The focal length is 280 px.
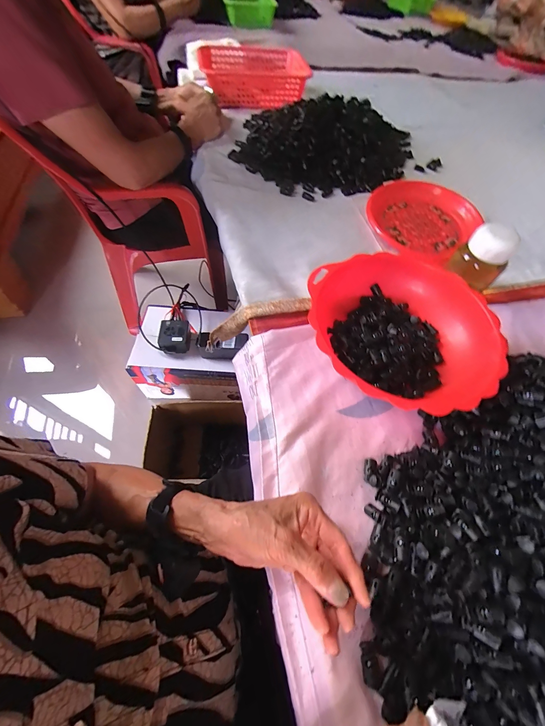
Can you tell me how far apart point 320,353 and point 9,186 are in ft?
4.683

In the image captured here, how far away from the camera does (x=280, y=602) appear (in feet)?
0.927

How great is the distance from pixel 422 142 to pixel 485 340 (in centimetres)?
70.8

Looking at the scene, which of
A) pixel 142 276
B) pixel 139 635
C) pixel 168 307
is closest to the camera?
pixel 139 635

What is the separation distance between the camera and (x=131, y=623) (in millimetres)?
255

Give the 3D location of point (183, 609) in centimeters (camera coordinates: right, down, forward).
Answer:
(-9.2, 25.5, 29.4)

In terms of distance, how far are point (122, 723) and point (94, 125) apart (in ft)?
2.464

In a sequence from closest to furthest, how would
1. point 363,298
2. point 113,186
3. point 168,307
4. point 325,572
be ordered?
point 325,572
point 363,298
point 113,186
point 168,307

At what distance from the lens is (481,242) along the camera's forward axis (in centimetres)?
42.1

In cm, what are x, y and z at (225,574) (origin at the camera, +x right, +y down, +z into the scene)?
(-6.1, 27.8, 37.4)

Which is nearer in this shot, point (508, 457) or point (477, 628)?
point (477, 628)

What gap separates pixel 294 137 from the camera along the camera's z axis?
0.606 metres

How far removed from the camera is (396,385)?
1.209 ft

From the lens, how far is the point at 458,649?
9.52 inches

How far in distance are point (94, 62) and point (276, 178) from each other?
412mm

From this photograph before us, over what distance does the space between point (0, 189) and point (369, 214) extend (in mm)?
1353

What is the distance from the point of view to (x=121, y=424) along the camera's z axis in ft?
5.223

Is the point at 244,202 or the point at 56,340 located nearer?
the point at 244,202

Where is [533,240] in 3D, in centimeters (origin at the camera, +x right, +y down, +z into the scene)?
(54.4, -25.5, 59.1)

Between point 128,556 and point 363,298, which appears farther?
point 363,298

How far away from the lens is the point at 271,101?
774mm

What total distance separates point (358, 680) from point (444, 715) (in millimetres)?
67

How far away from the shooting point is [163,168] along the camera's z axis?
63.5 centimetres
